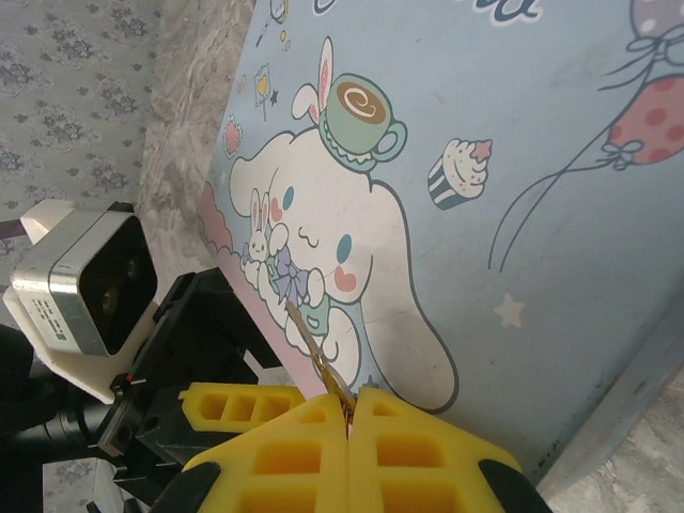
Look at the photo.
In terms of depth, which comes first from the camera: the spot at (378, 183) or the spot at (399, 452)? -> the spot at (399, 452)
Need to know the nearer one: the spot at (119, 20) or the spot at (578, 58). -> the spot at (578, 58)
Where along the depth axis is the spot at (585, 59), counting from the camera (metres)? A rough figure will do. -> 0.06 meters
